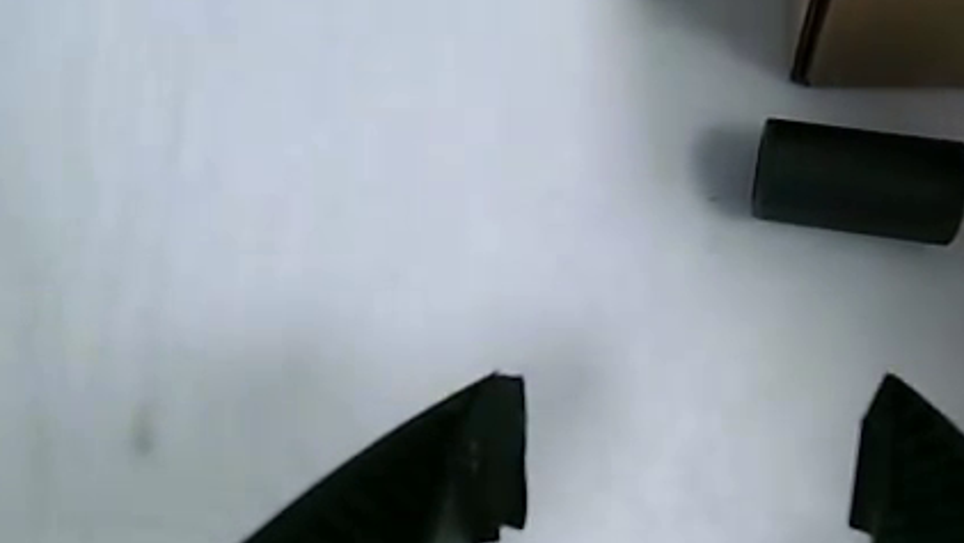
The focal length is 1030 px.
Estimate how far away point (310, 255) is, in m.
0.191
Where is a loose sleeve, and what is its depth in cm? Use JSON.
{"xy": [862, 179], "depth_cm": 17.8}
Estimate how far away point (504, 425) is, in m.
0.130
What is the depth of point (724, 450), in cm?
17.4
